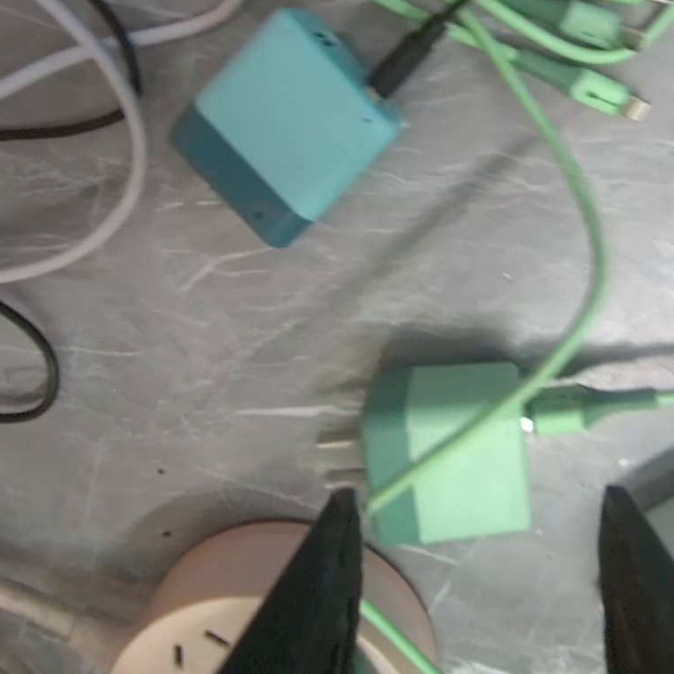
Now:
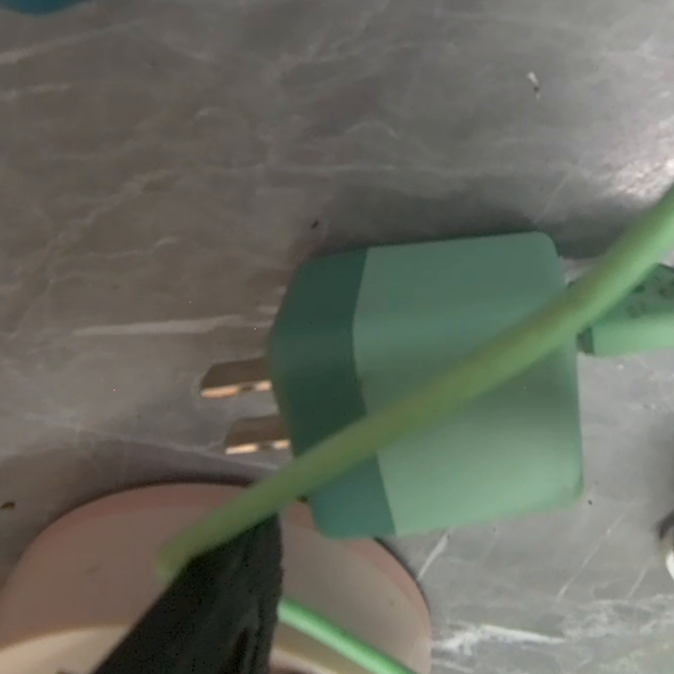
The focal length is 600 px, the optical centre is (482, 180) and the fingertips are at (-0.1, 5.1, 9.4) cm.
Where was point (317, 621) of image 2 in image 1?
[372, 609]
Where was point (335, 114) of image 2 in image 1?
[400, 291]
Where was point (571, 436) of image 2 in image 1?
[524, 483]
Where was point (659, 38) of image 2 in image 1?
[572, 257]
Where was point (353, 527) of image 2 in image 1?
[395, 538]
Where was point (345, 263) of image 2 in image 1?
[400, 374]
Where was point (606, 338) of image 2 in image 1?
[542, 422]
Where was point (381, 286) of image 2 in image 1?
[421, 388]
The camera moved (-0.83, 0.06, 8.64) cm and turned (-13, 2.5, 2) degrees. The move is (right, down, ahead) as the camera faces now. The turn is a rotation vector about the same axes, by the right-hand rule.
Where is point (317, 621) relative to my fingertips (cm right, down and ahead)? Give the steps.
Match in image 1: (372, 609)
Lens distortion: small
Without the rotation = (372, 609) rotated by (13, -2.5, -2) degrees = (371, 435)
Disparity in y = 435 - 621 = -186 px
Pixels from centre = 435 - 180 = 255 px
Depth = (focal length * move down - pixels from centre * move ahead) / disparity = (600 * 0.06 - 255 * 8.64) / (-186) = (36 - 2203.2) / (-186) = -2167.2 / (-186) = 11.7 cm
Right of the camera: about -3.2 cm
Down from the camera: about 8.1 cm
Offset = (right, down, depth) - fingertips = (-3.2, 8.1, 11.7) - (-0.1, 5.1, 9.4) = (-3.1, 3.0, 2.3) cm
Between the fingers? no
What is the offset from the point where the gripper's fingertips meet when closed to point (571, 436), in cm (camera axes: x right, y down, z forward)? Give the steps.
Match in image 1: (524, 483)
Lens distortion: small, but non-square pixels can throw off triangulation
Estimated depth: about 9.3 cm
Right of the camera: about 1.4 cm
Down from the camera: about 3.7 cm
Offset = (right, down, depth) - fingertips = (1.4, 3.7, 9.3) - (-0.1, 5.1, 9.4) = (1.5, -1.4, -0.1) cm
Between the fingers? maybe
